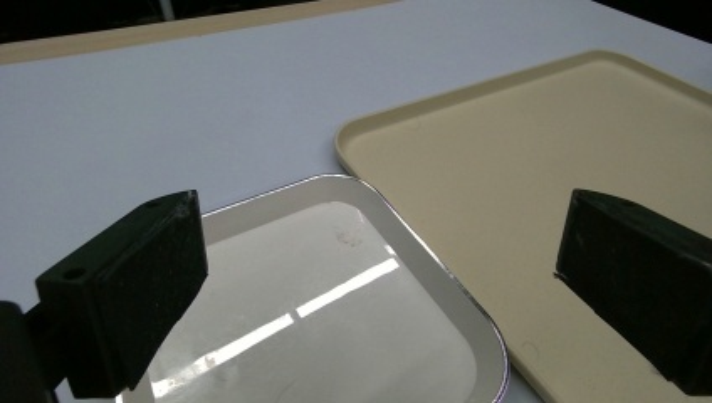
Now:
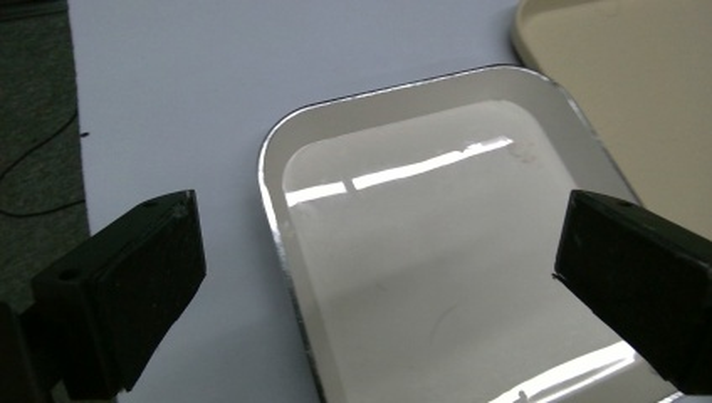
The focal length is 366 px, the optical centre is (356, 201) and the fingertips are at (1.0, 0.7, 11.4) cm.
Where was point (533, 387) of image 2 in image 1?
out of view
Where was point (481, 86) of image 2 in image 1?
[312, 192]
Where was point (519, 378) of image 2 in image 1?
out of view
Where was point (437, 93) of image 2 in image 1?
[278, 201]
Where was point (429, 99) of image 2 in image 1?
[273, 208]
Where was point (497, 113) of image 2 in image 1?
[329, 212]
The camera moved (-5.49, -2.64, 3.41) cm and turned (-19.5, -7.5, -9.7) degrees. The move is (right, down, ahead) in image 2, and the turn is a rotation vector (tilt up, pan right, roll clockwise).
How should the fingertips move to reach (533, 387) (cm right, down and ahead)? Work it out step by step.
In image 1: out of view, so can't triangulate
Depth ≈ 14.1 cm
Right of the camera = (x - centre x) · depth / focal length = (533 - 356) · 14.1 / 366 = 6.8 cm
Down from the camera = (y - centre y) · depth / focal length = (387 - 201) · 14.1 / 366 = 7.2 cm
From the fingertips = (right, down, depth) - fingertips = (6.8, 7.2, 14.1) - (1.0, 0.7, 11.4) = (5.8, 6.5, 2.7) cm
Would closing now pinch that exact spot? no
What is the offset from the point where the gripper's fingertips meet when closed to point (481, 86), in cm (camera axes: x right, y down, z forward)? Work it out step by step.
In image 1: (312, 192)
Lens distortion: small
Corrected for the turn = (312, 192) rotated by (19.5, 7.5, 9.7) degrees = (372, 58)
Parallax in x = 372 - 481 = -109 px
Pixels from centre = 372 - 356 = 16 px
Depth = (focal length · move right - pixels from centre · move ahead) / parallax = (366 · (-5.49) - 16 · 3.41) / (-109) = (-2009.34 - 54.56) / (-109) = -2063.9 / (-109) = 18.9 cm
Right of the camera = (x - centre x) · depth / focal length = (481 - 356) · 18.9 / 366 = 6.5 cm
Down from the camera = (y - centre y) · depth / focal length = (86 - 201) · 18.9 / 366 = -5.9 cm
From the fingertips = (right, down, depth) - fingertips = (6.5, -5.9, 18.9) - (1.0, 0.7, 11.4) = (5.5, -6.6, 7.5) cm
Would closing now pinch that exact spot? no
